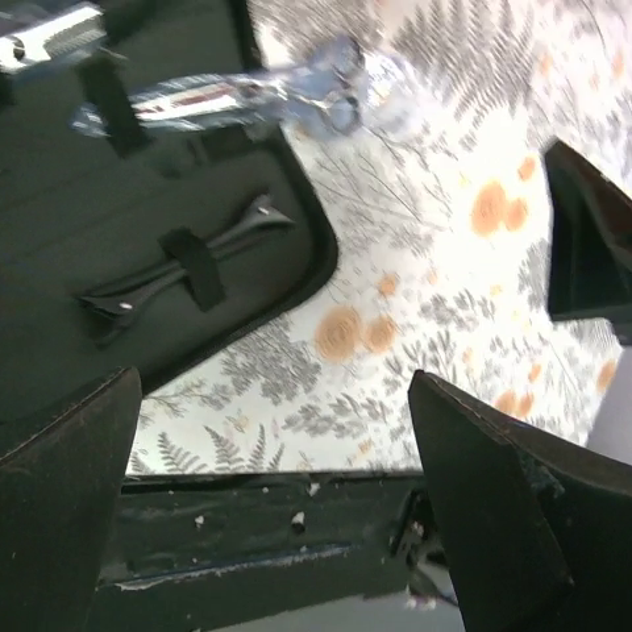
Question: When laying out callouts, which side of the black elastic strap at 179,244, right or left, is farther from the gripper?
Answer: left

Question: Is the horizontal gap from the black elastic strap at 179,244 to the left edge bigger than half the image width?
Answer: no

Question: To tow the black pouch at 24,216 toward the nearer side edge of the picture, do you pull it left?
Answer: yes

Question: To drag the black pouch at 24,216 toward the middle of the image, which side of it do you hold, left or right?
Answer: right

